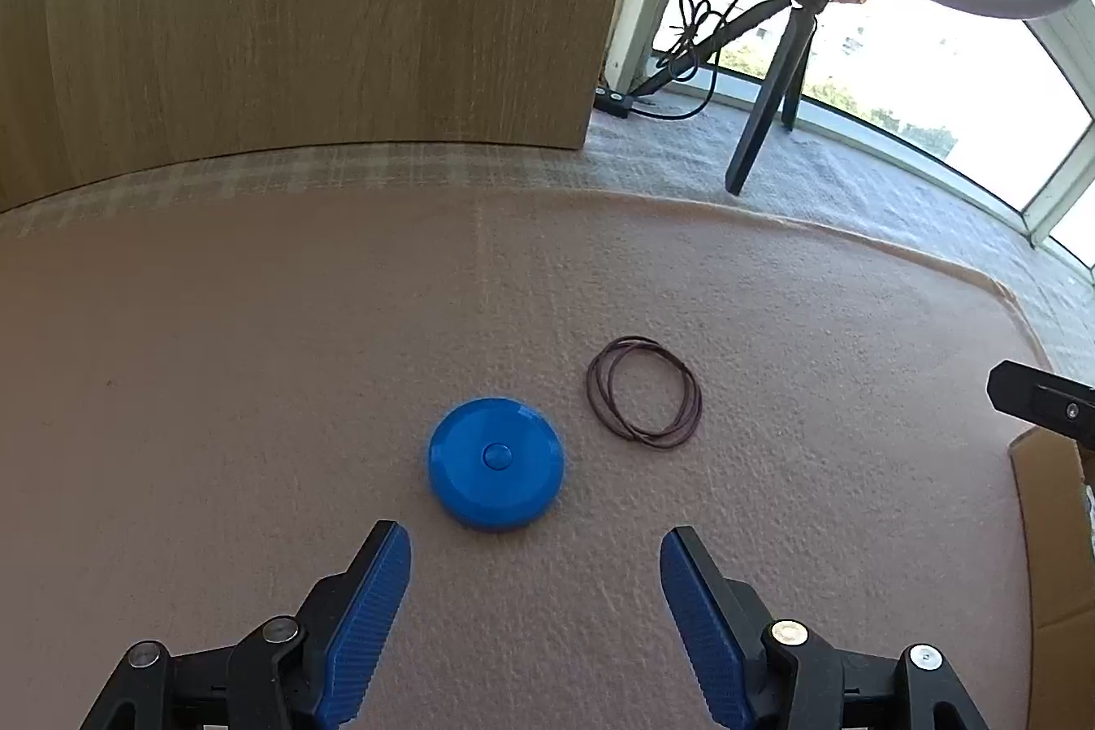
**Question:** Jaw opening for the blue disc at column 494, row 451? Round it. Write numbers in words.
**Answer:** five centimetres

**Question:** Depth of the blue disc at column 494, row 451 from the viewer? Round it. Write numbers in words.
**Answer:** eighteen centimetres

